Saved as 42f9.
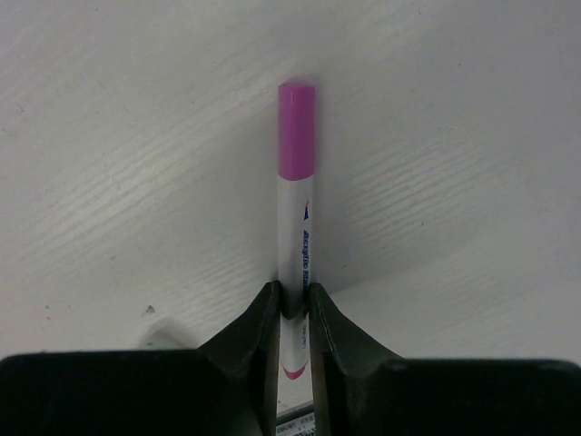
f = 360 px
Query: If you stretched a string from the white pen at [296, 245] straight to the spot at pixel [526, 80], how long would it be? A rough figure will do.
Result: 0.10 meters
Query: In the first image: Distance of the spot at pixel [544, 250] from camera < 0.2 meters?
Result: yes
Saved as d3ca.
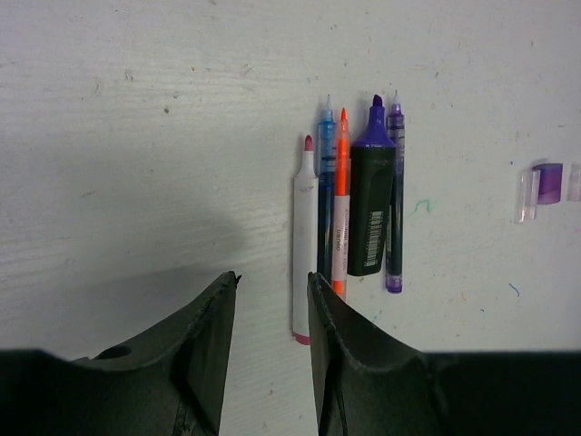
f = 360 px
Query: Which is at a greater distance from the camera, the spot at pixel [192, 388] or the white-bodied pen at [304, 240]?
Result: the white-bodied pen at [304, 240]
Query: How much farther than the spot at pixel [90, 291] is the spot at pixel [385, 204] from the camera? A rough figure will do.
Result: 0.05 meters
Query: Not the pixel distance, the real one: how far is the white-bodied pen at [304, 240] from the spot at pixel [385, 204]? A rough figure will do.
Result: 0.05 meters
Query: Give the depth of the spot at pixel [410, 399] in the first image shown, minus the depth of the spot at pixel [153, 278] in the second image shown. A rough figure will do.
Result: -0.12 meters
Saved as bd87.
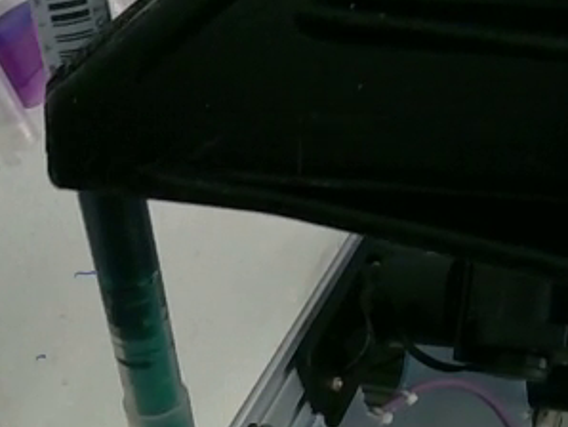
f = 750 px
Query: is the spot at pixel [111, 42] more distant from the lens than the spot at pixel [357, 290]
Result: no
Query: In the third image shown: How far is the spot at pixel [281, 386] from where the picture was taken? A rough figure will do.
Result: 0.45 meters
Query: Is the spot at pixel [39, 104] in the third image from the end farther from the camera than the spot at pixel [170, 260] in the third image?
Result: no
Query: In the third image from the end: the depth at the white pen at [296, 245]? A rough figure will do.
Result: 0.14 meters
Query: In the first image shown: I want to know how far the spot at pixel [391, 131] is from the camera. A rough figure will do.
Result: 0.13 meters
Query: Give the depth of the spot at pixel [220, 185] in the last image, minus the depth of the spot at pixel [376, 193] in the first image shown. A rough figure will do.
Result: -0.04 meters
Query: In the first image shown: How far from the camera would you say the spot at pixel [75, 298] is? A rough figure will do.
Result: 0.16 meters
